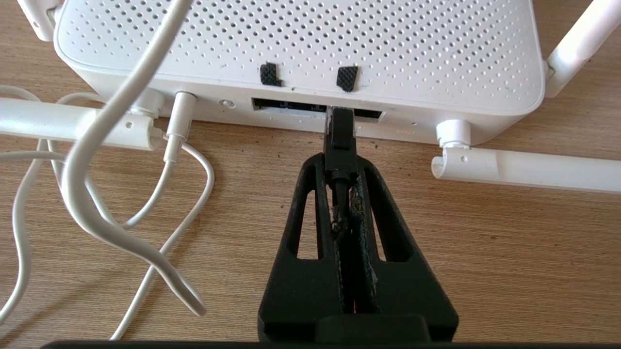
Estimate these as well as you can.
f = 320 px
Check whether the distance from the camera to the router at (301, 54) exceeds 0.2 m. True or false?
False.

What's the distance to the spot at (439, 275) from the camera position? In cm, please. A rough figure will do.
14 cm.

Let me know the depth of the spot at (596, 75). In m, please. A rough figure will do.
0.18 m.

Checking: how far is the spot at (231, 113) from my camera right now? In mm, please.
146 mm.

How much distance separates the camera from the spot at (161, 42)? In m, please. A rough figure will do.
0.06 m.

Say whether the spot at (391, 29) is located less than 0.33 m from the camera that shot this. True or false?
True.

